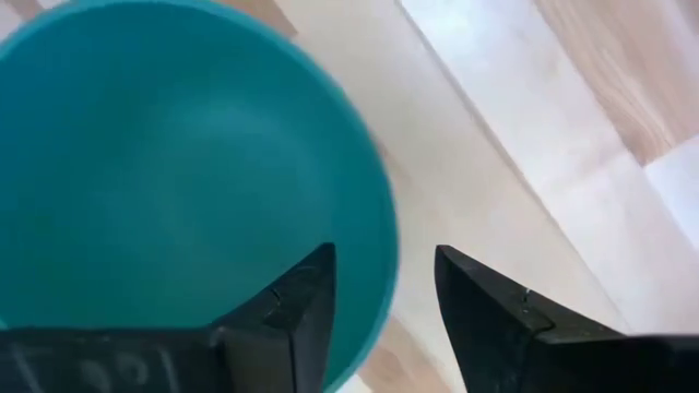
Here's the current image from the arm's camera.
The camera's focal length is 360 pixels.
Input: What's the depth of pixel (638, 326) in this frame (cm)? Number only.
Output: 17.1
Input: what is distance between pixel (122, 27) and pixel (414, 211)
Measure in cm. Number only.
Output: 13.7
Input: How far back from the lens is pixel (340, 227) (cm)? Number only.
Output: 15.9
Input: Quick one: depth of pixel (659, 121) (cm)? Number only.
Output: 15.3
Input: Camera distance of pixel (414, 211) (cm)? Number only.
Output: 17.0
